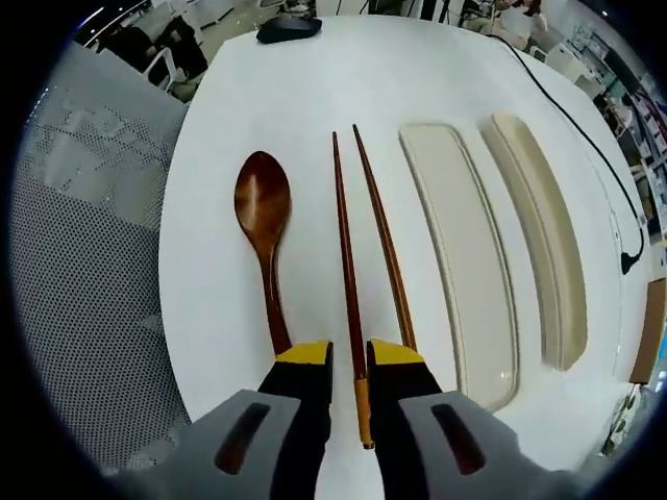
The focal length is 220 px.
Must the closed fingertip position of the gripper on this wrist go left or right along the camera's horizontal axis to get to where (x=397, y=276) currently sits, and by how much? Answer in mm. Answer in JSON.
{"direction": "right", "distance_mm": 22}

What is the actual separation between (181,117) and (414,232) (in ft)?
0.95

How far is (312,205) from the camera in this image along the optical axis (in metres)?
0.14

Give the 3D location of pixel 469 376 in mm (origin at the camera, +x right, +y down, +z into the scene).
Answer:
(88, 93, 116)

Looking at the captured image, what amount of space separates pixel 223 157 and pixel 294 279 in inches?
4.79

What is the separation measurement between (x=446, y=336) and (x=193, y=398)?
0.20m

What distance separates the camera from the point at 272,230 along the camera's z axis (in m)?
0.13

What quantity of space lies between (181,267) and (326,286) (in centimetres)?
11.5

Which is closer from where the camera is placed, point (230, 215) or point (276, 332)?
point (276, 332)

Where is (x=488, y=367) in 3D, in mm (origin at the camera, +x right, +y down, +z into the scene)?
(104, 89, 116)

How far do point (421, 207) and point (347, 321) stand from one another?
90 mm

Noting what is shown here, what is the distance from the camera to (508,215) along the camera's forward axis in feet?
0.47

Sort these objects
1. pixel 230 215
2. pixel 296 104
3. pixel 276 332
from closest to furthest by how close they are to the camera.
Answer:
pixel 276 332, pixel 230 215, pixel 296 104

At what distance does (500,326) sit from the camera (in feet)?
0.40

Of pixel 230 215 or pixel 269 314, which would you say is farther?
pixel 230 215

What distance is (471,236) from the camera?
0.14 metres

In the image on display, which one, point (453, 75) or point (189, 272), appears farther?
point (453, 75)

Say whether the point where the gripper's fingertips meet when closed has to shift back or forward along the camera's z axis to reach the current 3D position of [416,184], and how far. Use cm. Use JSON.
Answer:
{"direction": "forward", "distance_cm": 2.2}

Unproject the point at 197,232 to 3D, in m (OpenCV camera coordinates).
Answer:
(-0.112, -0.009, 0.142)

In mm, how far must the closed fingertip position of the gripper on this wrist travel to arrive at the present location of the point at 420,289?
46

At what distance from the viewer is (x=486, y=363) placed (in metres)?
0.12

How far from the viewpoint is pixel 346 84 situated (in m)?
0.18

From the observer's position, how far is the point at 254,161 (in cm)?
13.5

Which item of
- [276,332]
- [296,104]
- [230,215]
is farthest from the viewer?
[296,104]

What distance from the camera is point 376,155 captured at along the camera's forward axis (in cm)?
15.4

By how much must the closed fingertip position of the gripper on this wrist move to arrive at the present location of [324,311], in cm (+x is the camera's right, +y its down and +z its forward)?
(-2.3, -1.4, 0.2)

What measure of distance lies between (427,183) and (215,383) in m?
0.21
